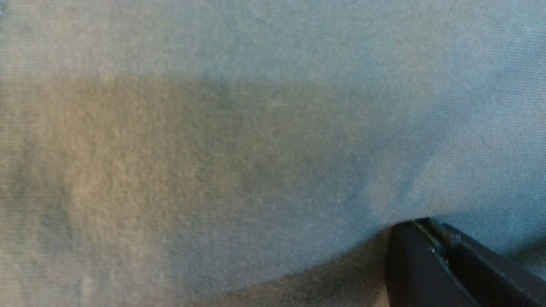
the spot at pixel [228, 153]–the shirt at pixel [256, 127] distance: 0.010 m
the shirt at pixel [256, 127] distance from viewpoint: 0.098 m
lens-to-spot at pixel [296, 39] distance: 0.098 m
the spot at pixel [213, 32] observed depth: 0.093 m
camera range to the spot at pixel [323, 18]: 0.098 m
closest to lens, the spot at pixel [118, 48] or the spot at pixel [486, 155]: the spot at pixel [118, 48]
